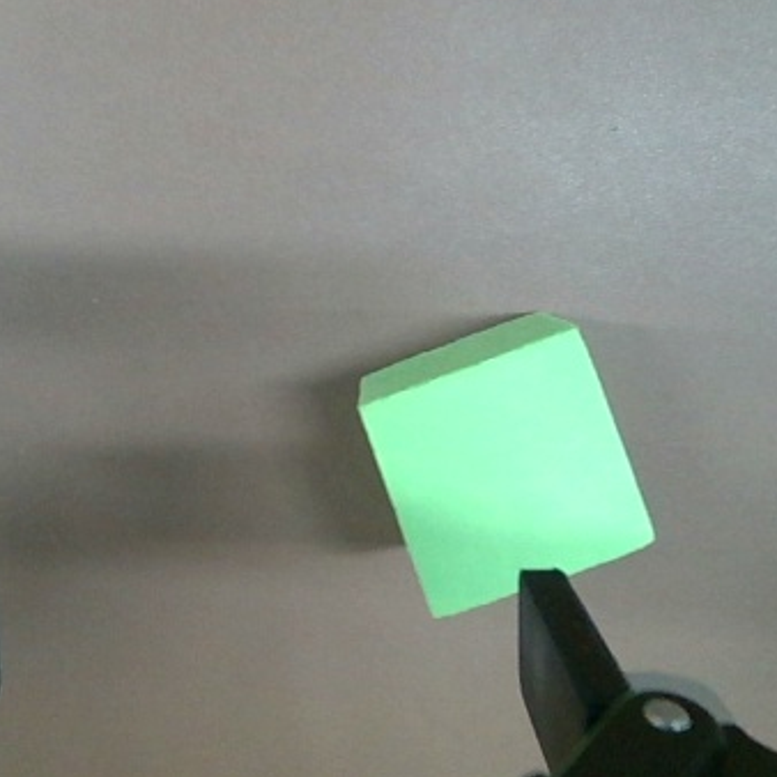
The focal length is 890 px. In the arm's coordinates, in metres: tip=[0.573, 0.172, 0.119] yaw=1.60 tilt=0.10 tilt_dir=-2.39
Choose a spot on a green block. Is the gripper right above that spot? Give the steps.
Green block: at (499, 451)
Where the gripper would land: (305, 429)
Gap right in the image ≈ 0.052 m
Gap up in the image ≈ 0.009 m (measured in the arm's xy plane; from this camera angle, the point appears below the landing spot)
Image right, in the arm's axes = (cos(yaw), sin(yaw)) = (cos(1.60), sin(1.60)) = (-0.029, 1.000)
Image up, in the arm's axes = (-sin(yaw), cos(yaw)) = (-1.000, -0.029)
Move = gap right * image right + gap up * image up = 0.052 * (-0.029, 1.000) + 0.009 * (-1.000, -0.029) = (-0.011, 0.052) m
Goal = tip + move = (0.573, 0.172) + (-0.011, 0.052) = (0.562, 0.224) m
Length of the move = sqrt((-0.011)^2 + 0.052^2) = 0.053 m
Lined up (within 0.02 m)? 0.053 >= 0.02, so no
